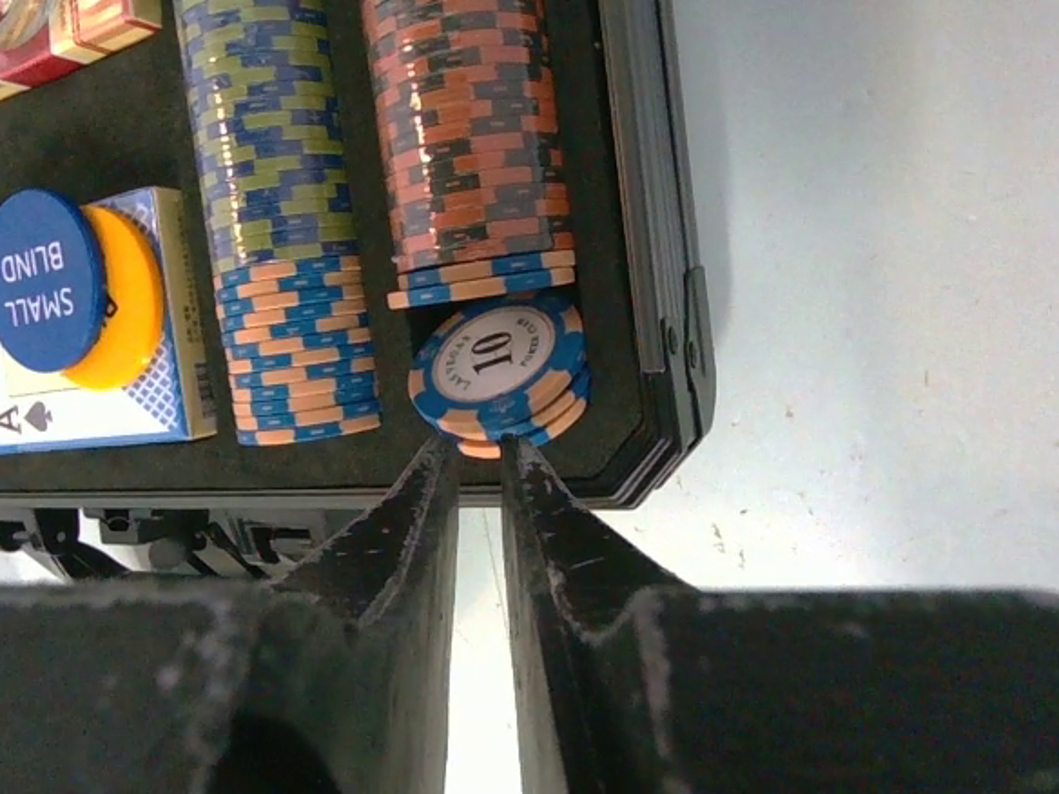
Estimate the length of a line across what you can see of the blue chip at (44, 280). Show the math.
Real size ≈ 4.9 cm
Edges: (38, 188), (50, 373)
Size in pixels = √((50 − 38)² + (373 − 188)²) = 185 px
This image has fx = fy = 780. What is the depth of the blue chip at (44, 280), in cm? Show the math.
Distance from the camera = focal length × real size / size in pixels = 780 × 4.9 / 185 = 20.7 cm
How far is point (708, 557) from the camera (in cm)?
20.3
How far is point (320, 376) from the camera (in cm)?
17.3
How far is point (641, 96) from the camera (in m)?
0.15
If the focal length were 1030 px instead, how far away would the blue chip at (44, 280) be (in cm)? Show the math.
Distance from the camera = focal length × real size / size in pixels = 1030 × 4.9 / 185 = 27.3 cm
